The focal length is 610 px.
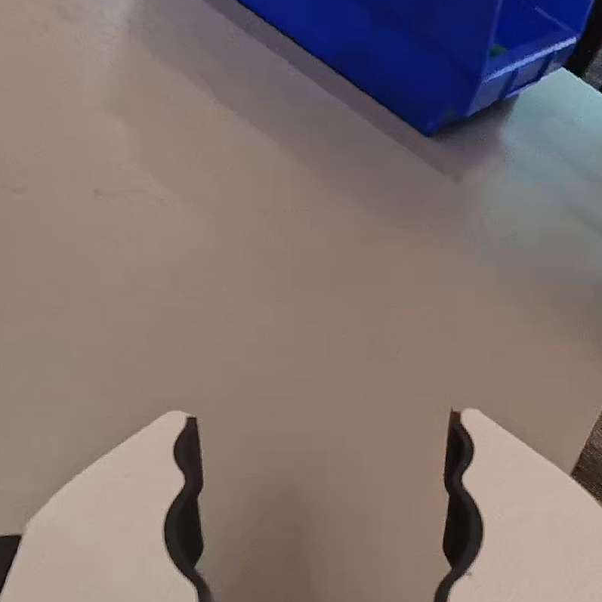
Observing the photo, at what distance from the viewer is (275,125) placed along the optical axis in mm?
407

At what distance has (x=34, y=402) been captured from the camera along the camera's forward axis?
0.699 ft

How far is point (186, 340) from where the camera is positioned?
25.6cm

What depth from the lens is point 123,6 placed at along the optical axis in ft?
1.49

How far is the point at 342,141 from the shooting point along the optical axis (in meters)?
0.42

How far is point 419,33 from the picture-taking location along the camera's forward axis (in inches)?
17.15

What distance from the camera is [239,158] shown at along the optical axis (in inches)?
14.49
